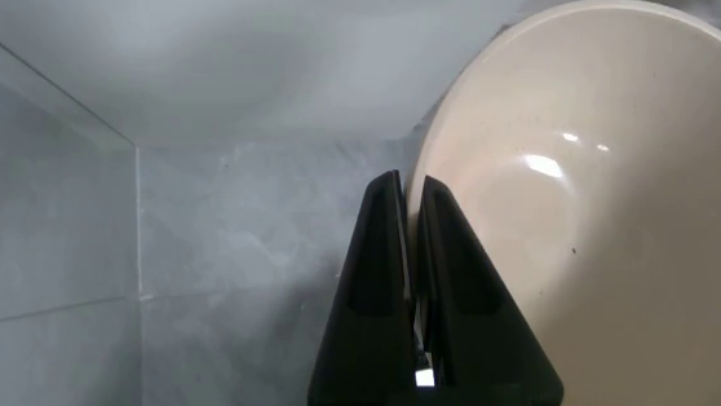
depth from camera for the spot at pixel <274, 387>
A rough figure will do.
The z-distance from the camera to the spot at pixel <274, 387> is 692 mm.

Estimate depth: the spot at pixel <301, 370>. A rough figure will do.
The distance between the lens and the spot at pixel <301, 370> is 705 mm.

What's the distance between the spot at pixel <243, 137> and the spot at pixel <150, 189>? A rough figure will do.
The 3D distance between the spot at pixel <243, 137> and the spot at pixel <150, 189> comes to 202 mm.

